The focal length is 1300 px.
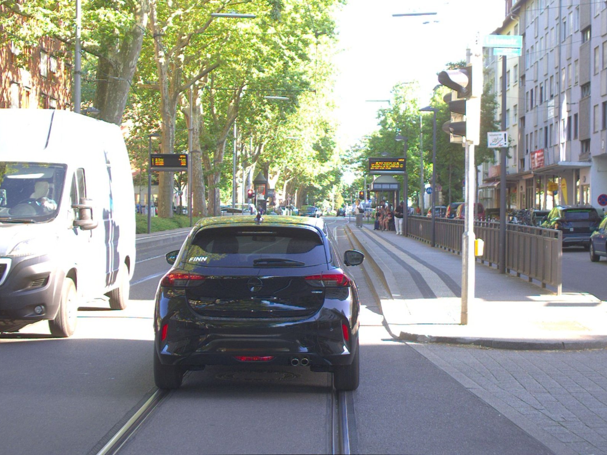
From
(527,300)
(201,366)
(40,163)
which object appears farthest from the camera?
(527,300)

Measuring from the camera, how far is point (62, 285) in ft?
46.7

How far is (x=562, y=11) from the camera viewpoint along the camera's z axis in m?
75.9

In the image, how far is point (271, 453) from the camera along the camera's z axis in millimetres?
8135

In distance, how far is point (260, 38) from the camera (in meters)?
76.6

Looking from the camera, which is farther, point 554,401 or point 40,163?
point 40,163

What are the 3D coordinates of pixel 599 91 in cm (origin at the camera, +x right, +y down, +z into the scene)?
(1478, -673, 6483)

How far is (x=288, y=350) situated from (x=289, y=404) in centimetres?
48

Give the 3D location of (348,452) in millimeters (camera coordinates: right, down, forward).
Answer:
(288, 1432, 8342)

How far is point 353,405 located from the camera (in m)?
10.2

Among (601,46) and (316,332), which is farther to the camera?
(601,46)

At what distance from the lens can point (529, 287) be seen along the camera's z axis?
21.1 metres

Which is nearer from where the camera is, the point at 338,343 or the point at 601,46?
the point at 338,343

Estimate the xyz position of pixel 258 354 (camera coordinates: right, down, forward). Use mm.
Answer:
(-337, 954, 9846)

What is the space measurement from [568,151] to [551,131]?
6894 mm

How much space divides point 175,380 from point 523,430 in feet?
9.12

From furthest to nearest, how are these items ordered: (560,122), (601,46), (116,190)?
(560,122) > (601,46) > (116,190)

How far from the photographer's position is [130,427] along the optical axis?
29.7 feet

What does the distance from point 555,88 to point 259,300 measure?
7040 cm

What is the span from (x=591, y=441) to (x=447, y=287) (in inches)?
502

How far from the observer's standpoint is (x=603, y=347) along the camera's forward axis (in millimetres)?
13619

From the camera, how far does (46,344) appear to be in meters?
14.0

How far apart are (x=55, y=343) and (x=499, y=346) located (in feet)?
15.7
